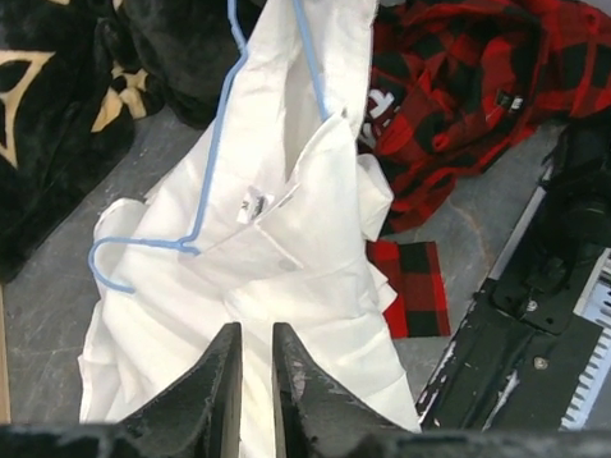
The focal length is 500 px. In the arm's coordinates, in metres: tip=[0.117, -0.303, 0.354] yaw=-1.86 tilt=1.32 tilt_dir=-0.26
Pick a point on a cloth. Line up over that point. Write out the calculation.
Cloth: pixel (283, 260)
Going straight down, the gripper lands at: (300, 446)
Error right in the image ≈ -0.001 m
Error up in the image ≈ 0.110 m
Image right, in the arm's axes = (cos(yaw), sin(yaw)) = (cos(-1.86), sin(-1.86)) = (-0.285, -0.958)
Image up, in the arm's axes = (-sin(yaw), cos(yaw)) = (0.958, -0.285)
Move = error right × image right + error up × image up = -0.001 × (-0.285, -0.958) + 0.110 × (0.958, -0.285) = (0.106, -0.030) m
New position = tip + move = (0.117, -0.303) + (0.106, -0.030) = (0.223, -0.333) m
Length of the move = √(0.106² + (-0.030)²) = 0.110 m
Lined up before moving (within 0.02 m)? 0.110 ≥ 0.02, so no
